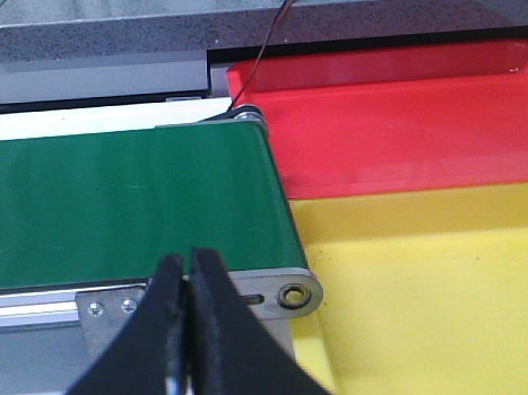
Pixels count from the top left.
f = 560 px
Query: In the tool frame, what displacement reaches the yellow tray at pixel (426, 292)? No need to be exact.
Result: Right 0.14 meters, down 0.13 meters, forward 0.18 meters
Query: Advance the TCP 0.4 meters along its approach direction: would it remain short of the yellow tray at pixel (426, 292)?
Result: No
